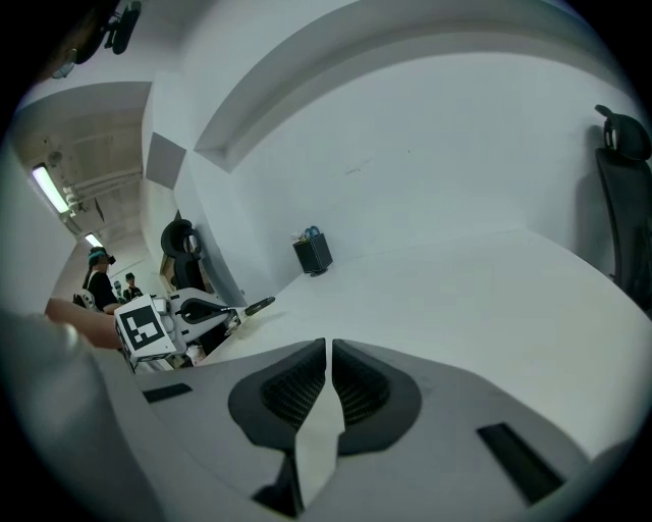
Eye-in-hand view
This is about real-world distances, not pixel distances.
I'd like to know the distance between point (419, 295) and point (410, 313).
2.2 in
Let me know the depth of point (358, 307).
12.1 in
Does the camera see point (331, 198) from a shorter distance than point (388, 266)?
nope
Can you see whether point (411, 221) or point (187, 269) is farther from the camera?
point (187, 269)
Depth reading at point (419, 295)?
10.6 in
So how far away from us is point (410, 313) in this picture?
9.3 in
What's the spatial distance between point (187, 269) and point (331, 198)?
26.7 in
